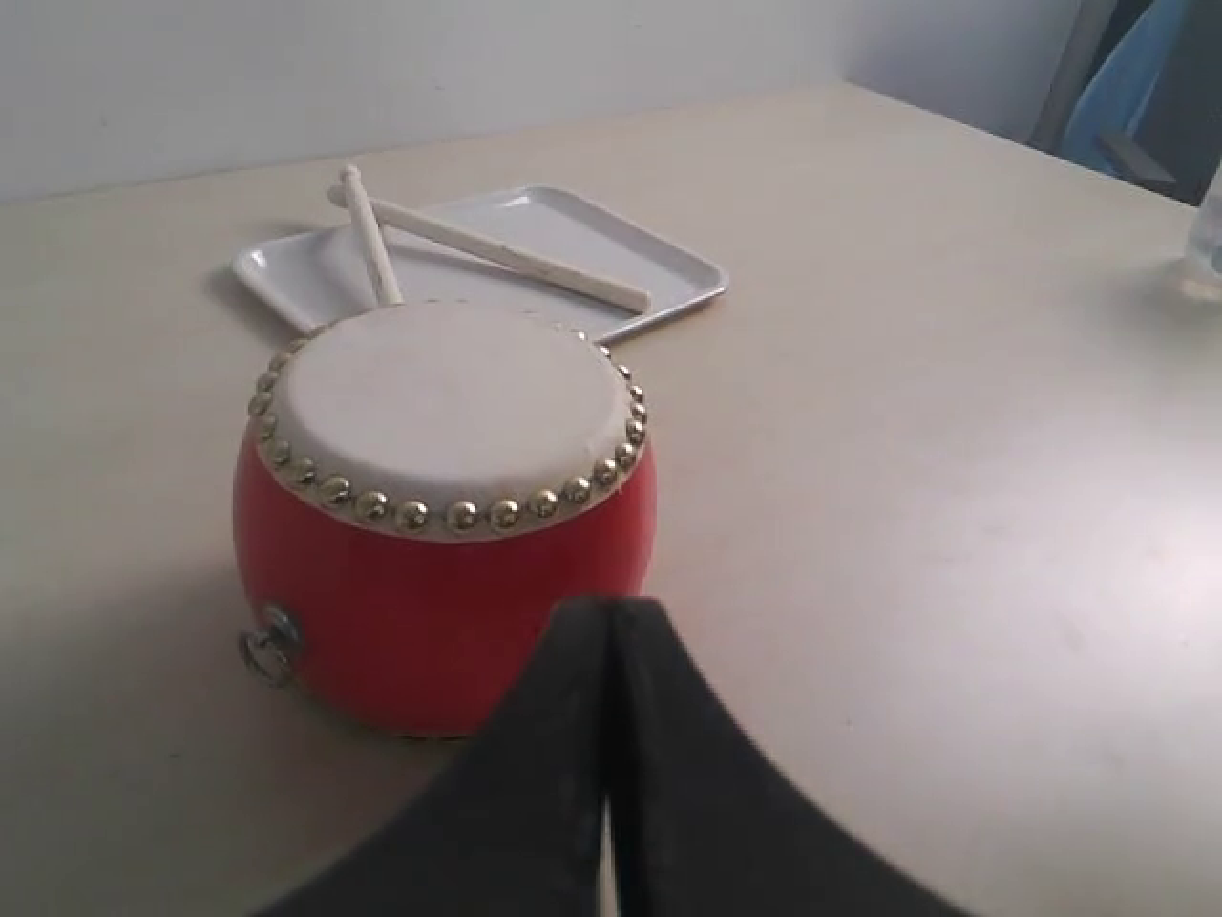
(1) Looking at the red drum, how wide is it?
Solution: around 5.0 inches
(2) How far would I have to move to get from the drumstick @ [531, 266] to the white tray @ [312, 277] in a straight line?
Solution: around 5.1 inches
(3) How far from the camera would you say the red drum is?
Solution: around 10.0 inches
